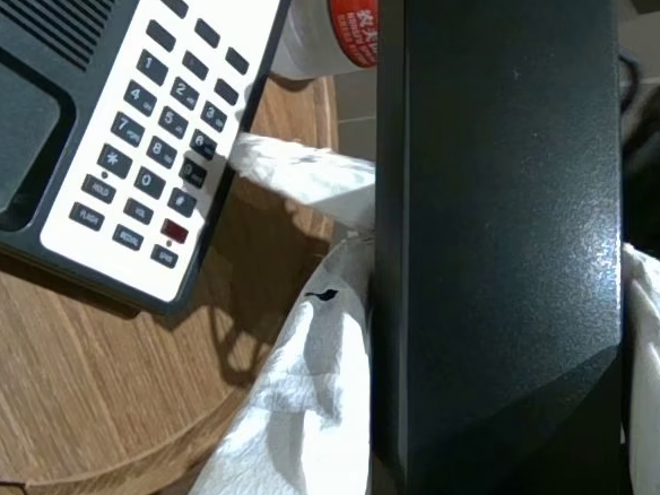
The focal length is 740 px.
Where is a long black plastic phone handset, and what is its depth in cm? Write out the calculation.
Position in the image: (496, 222)
Endpoints: (375, 284), (618, 270)
Size in the image = √((618 - 375)² + (284 - 270)²) = 243 px
Physical size ≈ 3.3 cm
Depth = focal length × physical size / size in the image = 740 × 3.3 / 243 = 10.0 cm
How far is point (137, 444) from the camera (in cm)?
37.0
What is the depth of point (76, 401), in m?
0.339
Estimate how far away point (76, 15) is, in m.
0.287
